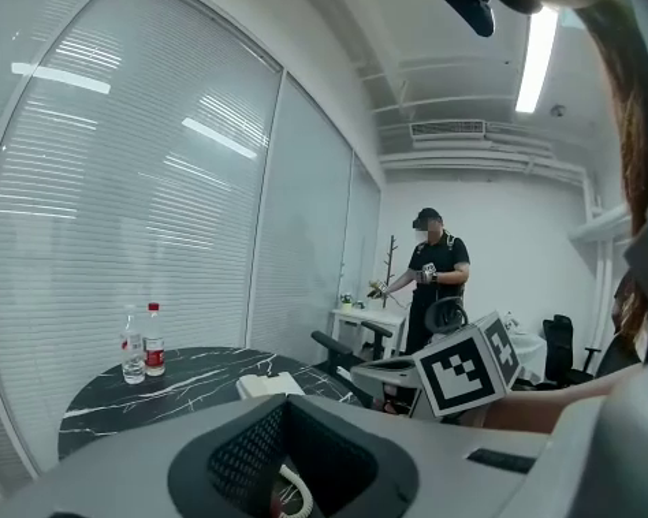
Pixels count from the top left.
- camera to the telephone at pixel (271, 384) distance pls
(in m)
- 0.456 metres
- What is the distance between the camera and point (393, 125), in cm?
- 260.3 centimetres
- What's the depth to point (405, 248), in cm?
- 284.4 centimetres
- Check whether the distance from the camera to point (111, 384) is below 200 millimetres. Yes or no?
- no
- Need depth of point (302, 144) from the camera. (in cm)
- 132.6 centimetres
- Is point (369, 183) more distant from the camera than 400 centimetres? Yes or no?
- no
